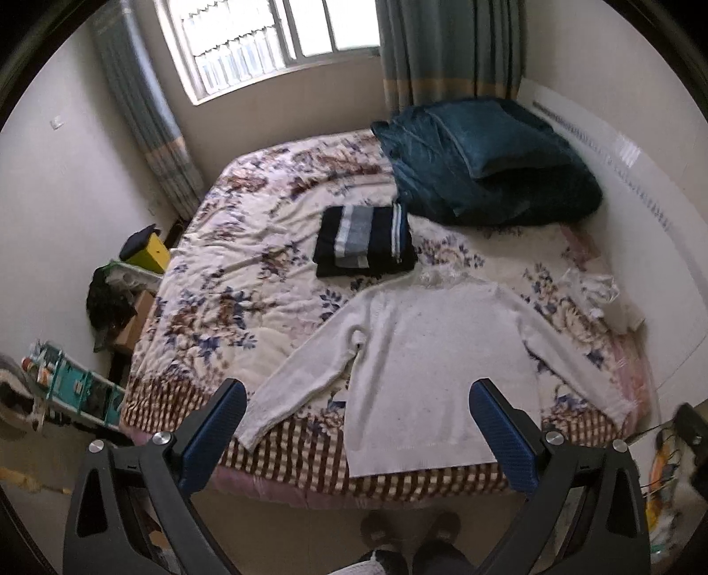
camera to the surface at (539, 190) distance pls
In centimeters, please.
70.9
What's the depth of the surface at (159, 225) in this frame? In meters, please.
1.755
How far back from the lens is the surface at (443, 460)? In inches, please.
19.5
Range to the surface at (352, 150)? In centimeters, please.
118.1
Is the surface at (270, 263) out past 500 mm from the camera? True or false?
True.
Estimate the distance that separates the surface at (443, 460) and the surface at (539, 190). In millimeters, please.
877
